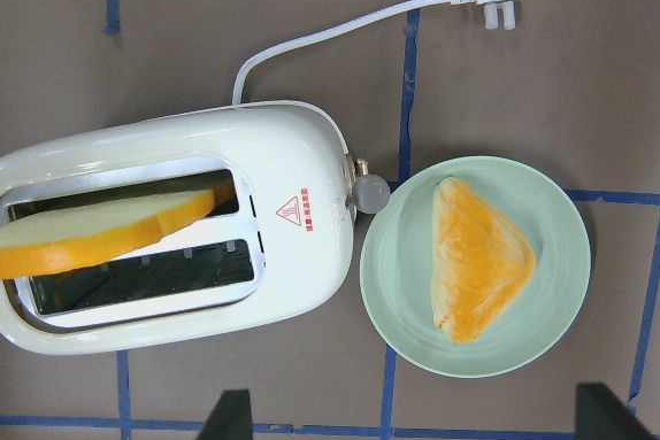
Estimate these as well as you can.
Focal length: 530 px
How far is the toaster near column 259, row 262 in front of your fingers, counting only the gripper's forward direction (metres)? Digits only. 0.157
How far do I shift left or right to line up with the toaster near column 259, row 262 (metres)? left: 0.078
